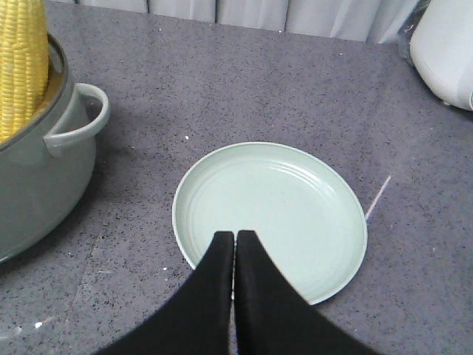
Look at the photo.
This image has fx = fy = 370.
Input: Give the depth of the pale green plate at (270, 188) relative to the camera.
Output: 422mm
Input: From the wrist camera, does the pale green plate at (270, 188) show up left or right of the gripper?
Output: right
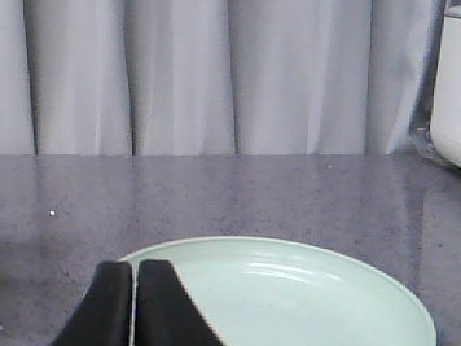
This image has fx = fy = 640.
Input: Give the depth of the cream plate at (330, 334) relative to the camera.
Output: 378mm
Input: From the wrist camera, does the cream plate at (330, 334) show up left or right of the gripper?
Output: right
